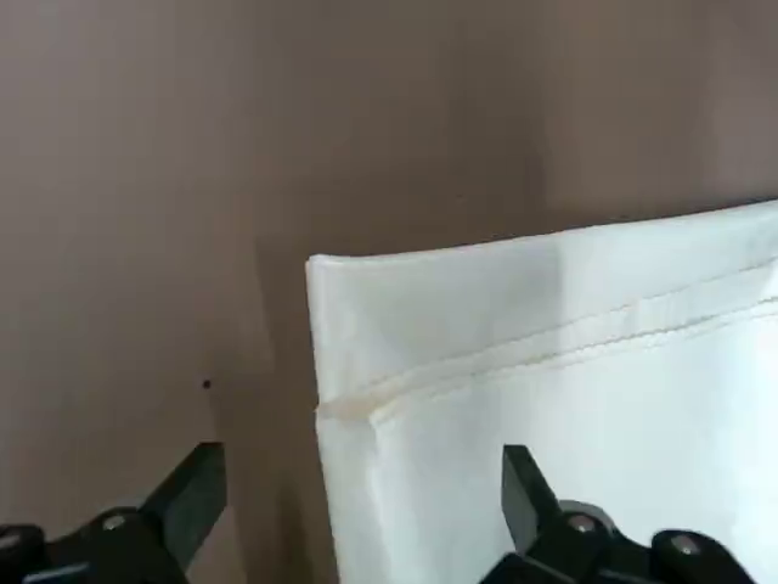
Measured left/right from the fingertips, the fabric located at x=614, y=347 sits 12.2 cm right.
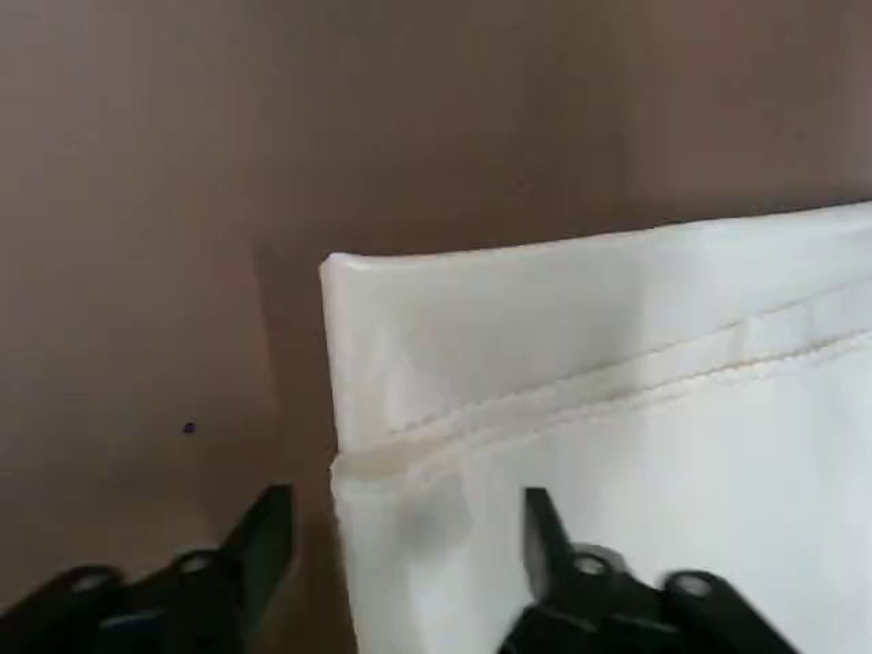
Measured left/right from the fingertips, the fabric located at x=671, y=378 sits 10.0 cm right.
